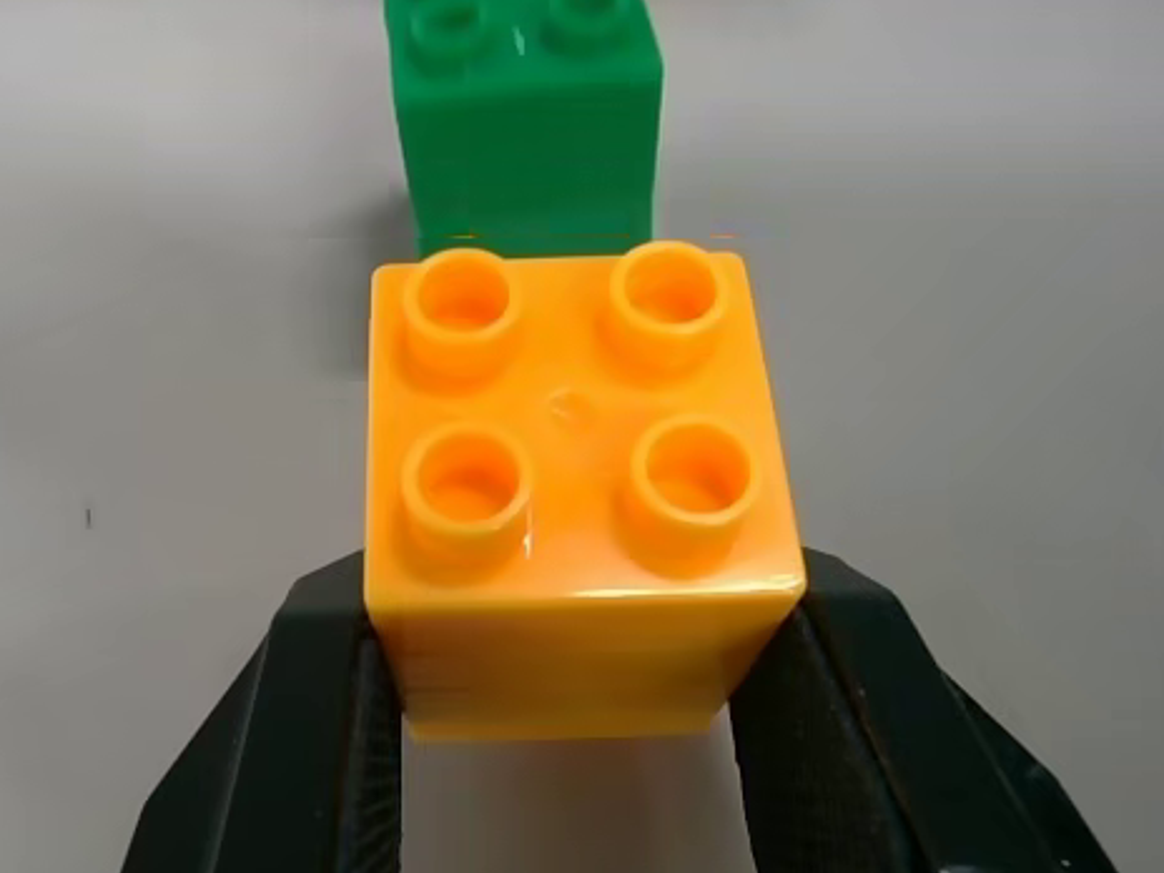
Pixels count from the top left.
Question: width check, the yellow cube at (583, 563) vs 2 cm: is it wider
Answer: Yes

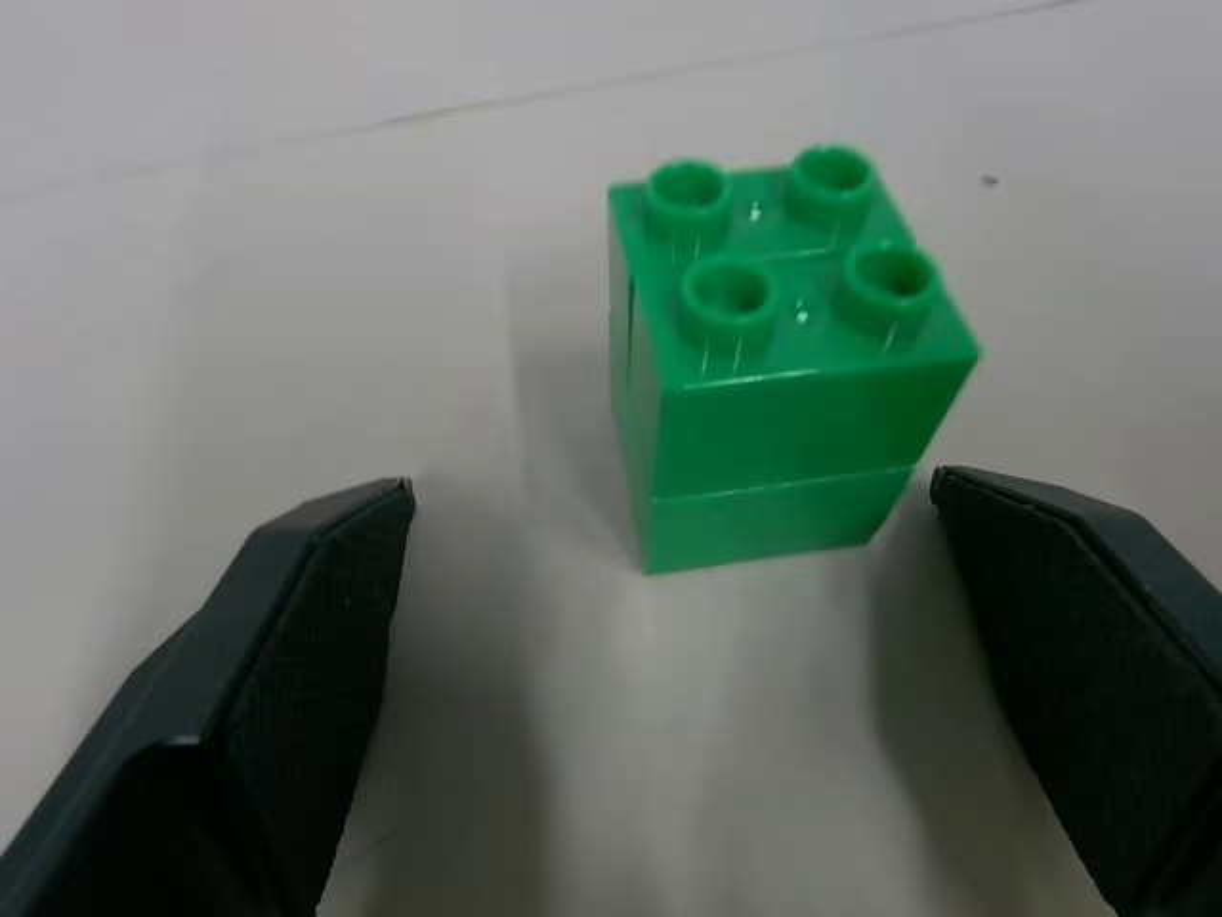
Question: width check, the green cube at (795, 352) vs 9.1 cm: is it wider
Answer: No

